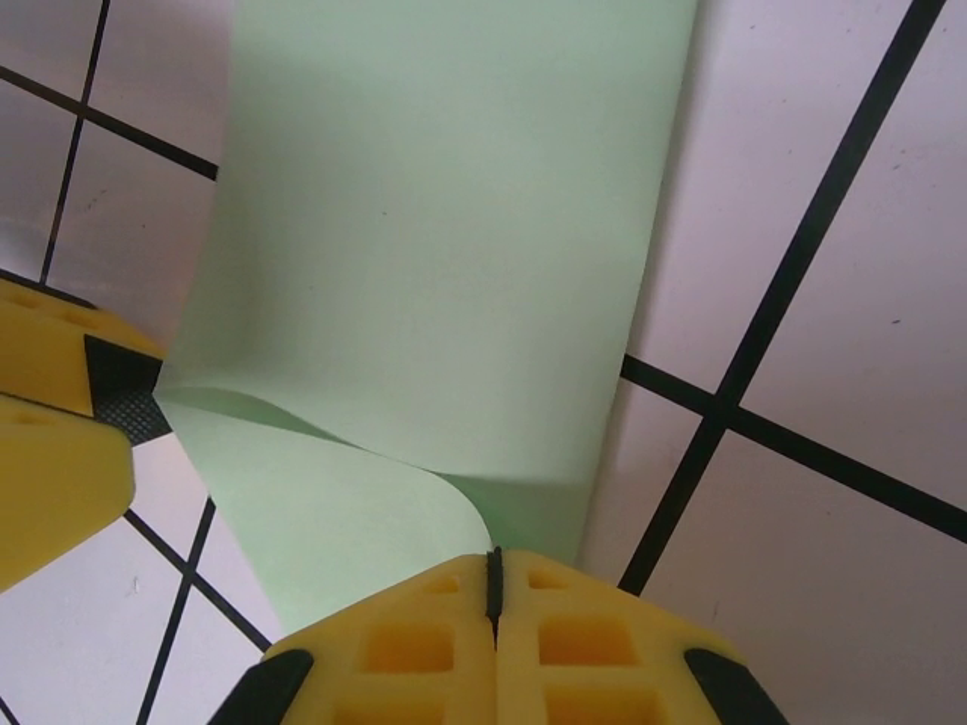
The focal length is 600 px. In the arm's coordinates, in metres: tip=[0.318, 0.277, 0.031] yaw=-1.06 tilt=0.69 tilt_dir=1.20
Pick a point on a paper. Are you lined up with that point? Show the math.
Paper: at (438, 227)
Where the gripper would land, going straight down: (543, 558)
Error right in the picture ≈ -0.020 m
Error up in the picture ≈ 0.064 m
Picture right, in the arm's axes = (cos(yaw), sin(yaw)) = (cos(-1.06), sin(-1.06)) = (0.489, -0.872)
Picture up, in the arm's axes = (-sin(yaw), cos(yaw)) = (0.872, 0.489)
Move = error right * picture right + error up * picture up = -0.020 * (0.489, -0.872) + 0.064 * (0.872, 0.489) = (0.046, 0.049) m
Target = tip + move = (0.318, 0.277) + (0.046, 0.049) = (0.364, 0.326) m
Length of the move = sqrt(0.046^2 + 0.049^2) = 0.067 m
Lined up (within 0.02 m)? 0.067 >= 0.02, so no
